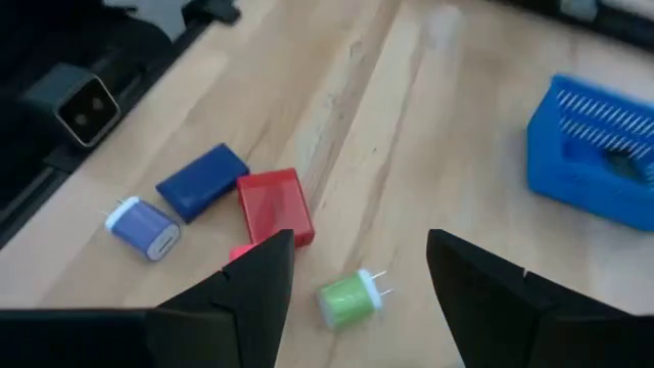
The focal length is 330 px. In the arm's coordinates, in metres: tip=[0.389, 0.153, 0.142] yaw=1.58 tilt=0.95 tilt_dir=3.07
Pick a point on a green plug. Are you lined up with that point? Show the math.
Green plug: pixel (351, 296)
Where the gripper would land if it went straight down: (320, 325)
Error right in the picture ≈ 0.016 m
Error up in the picture ≈ 0.012 m
Picture right, in the arm's axes = (cos(yaw), sin(yaw)) = (cos(1.58), sin(1.58)) = (-0.009, 1.000)
Picture up, in the arm's axes = (-sin(yaw), cos(yaw)) = (-1.000, -0.009)
Move = error right * picture right + error up * picture up = 0.016 * (-0.009, 1.000) + 0.012 * (-1.000, -0.009) = (-0.012, 0.016) m
Target = tip + move = (0.389, 0.153) + (-0.012, 0.016) = (0.377, 0.169) m
Distance to move = sqrt((-0.012)^2 + 0.016^2) = 0.02000 m
Lined up (within 0.02 m)? 0.02000 >= 0.02, so no
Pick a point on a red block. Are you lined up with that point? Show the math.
Red block: pixel (273, 208)
Where the gripper would land if it went straight down: (320, 325)
Error right in the picture ≈ -0.037 m
Error up in the picture ≈ 0.069 m
Picture right, in the arm's axes = (cos(yaw), sin(yaw)) = (cos(1.58), sin(1.58)) = (-0.009, 1.000)
Picture up, in the arm's axes = (-sin(yaw), cos(yaw)) = (-1.000, -0.009)
Move = error right * picture right + error up * picture up = -0.037 * (-0.009, 1.000) + 0.069 * (-1.000, -0.009) = (-0.069, -0.038) m
Target = tip + move = (0.389, 0.153) + (-0.069, -0.038) = (0.320, 0.115) m
Distance to move = sqrt((-0.069)^2 + (-0.038)^2) = 0.079 m
Lined up (within 0.02 m)? 0.079 >= 0.02, so no
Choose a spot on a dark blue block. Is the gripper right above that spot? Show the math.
Dark blue block: pixel (202, 183)
Where the gripper would land if it went straight down: (320, 325)
Error right in the picture ≈ -0.090 m
Error up in the picture ≈ 0.089 m
Picture right, in the arm's axes = (cos(yaw), sin(yaw)) = (cos(1.58), sin(1.58)) = (-0.009, 1.000)
Picture up, in the arm's axes = (-sin(yaw), cos(yaw)) = (-1.000, -0.009)
Move = error right * picture right + error up * picture up = -0.090 * (-0.009, 1.000) + 0.089 * (-1.000, -0.009) = (-0.088, -0.091) m
Target = tip + move = (0.389, 0.153) + (-0.088, -0.091) = (0.301, 0.062) m
Distance to move = sqrt((-0.088)^2 + (-0.091)^2) = 0.127 m
Lined up (within 0.02 m)? 0.127 >= 0.02, so no
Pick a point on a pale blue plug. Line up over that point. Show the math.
Pale blue plug: pixel (145, 227)
Where the gripper would land if it went straight down: (320, 325)
Error right in the picture ≈ -0.116 m
Error up in the picture ≈ 0.048 m
Picture right, in the arm's axes = (cos(yaw), sin(yaw)) = (cos(1.58), sin(1.58)) = (-0.009, 1.000)
Picture up, in the arm's axes = (-sin(yaw), cos(yaw)) = (-1.000, -0.009)
Move = error right * picture right + error up * picture up = -0.116 * (-0.009, 1.000) + 0.048 * (-1.000, -0.009) = (-0.047, -0.116) m
Target = tip + move = (0.389, 0.153) + (-0.047, -0.116) = (0.342, 0.037) m
Distance to move = sqrt((-0.047)^2 + (-0.116)^2) = 0.125 m
Lined up to begin with (within 0.02 m)? 0.125 >= 0.02, so no
